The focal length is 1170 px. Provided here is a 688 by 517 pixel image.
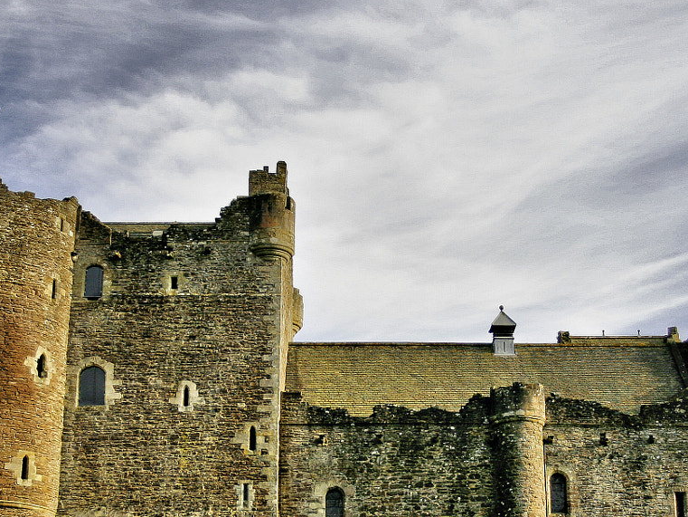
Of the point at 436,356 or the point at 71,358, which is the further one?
the point at 436,356

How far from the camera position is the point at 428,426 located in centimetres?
3506

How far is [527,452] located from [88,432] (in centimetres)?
1296

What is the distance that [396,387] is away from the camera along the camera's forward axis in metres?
38.5

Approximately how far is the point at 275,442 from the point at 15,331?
8.09 metres

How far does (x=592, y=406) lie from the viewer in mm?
36119

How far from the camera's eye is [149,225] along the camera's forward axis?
121 ft

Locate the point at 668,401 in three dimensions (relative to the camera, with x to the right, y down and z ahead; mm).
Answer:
(10201, 4534, 36666)

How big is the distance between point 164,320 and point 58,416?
167 inches

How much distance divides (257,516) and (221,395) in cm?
374

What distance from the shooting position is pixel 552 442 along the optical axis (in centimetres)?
3564

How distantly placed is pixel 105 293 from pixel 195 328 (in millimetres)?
2991

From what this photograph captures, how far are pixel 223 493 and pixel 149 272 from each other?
7248 millimetres

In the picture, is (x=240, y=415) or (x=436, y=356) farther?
(x=436, y=356)

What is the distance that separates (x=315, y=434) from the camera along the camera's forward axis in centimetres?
3511

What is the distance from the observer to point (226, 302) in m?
35.3

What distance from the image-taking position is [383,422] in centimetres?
3517

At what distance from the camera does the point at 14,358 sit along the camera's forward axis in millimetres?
32302

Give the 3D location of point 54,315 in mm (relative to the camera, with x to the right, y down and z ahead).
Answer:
(-8491, 1699, 34034)

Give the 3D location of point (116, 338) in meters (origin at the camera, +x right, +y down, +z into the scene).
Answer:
(-6.86, 2.42, 34.85)
